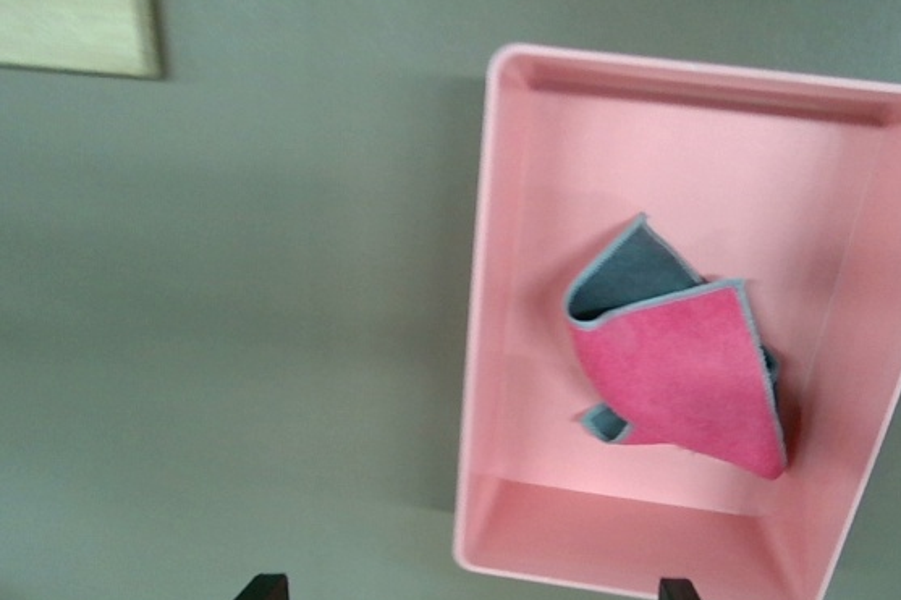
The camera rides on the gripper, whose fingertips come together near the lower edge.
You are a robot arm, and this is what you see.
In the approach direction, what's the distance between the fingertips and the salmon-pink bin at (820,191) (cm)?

For the fingertips to be even with the salmon-pink bin at (820,191), the arm must advance 25.6 centimetres.

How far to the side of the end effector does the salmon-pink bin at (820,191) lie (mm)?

For the fingers to line up with the salmon-pink bin at (820,191), the hand should shift 207 millimetres right.

